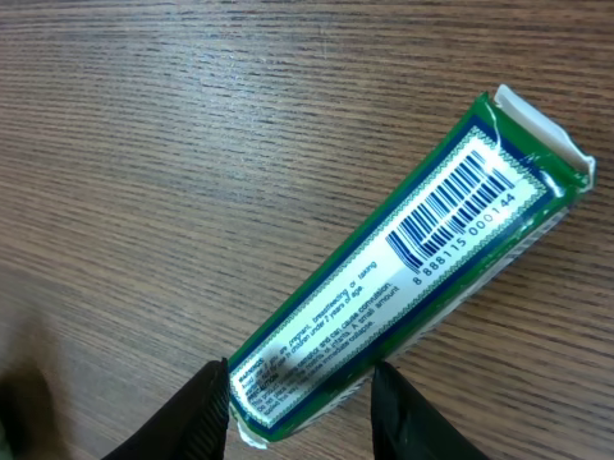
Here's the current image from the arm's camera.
How much more distant from the viewpoint is the surface at x=37, y=270 than the surface at x=587, y=206?
(1) 1.5 inches
(2) 3.3 inches
Answer: (2) 3.3 inches
Checking: how far is the surface at x=317, y=197 from my camera right now?
(1) 4.9 inches
(2) 3.4 inches
Answer: (1) 4.9 inches
Is the surface at x=178, y=422 nearer than 1 inch to the camera or not?
(1) No
(2) Yes
Answer: (1) No
Tell me the distance from the camera to the surface at x=443, y=335.
(1) 1.9 inches
(2) 2.9 inches
(3) 4.6 inches
(4) 7.1 inches
Answer: (3) 4.6 inches
I'm wondering how far the surface at x=311, y=116 is from the surface at x=317, y=197.
(1) 0.9 inches
(2) 1.6 inches
Answer: (1) 0.9 inches
